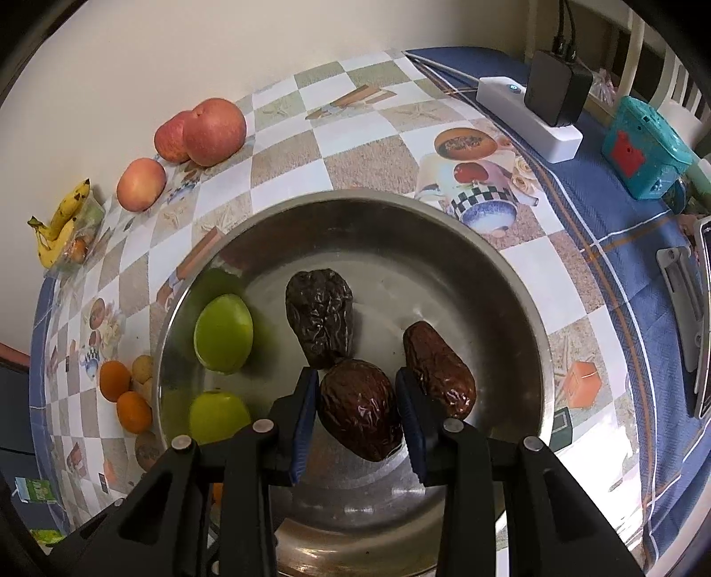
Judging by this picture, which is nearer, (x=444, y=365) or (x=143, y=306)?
(x=444, y=365)

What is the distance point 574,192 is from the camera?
0.15 meters

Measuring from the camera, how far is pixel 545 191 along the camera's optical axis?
0.508 feet

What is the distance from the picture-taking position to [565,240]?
14.5 cm

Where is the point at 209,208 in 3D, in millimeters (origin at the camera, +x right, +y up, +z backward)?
(-133, 90, -216)

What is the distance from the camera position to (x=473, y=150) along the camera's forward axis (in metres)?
0.17

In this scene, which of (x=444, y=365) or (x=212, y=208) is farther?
(x=212, y=208)

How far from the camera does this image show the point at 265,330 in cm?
17.1

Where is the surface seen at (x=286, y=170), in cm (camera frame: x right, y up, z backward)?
(-5.7, 11.4, -20.5)

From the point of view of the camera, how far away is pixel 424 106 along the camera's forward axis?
20.5cm

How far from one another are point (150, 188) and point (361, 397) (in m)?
0.34

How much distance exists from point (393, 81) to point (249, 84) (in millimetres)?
216

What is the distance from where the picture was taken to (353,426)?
0.333 feet

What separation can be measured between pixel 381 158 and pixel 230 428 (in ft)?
0.69

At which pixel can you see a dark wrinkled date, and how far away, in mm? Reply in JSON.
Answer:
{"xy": [359, 409], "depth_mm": 102}

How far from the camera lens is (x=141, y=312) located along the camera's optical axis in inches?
8.19

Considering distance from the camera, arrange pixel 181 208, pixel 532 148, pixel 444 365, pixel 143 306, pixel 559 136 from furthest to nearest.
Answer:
pixel 181 208 > pixel 143 306 > pixel 532 148 > pixel 559 136 > pixel 444 365

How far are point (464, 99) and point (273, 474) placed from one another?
1.107ft
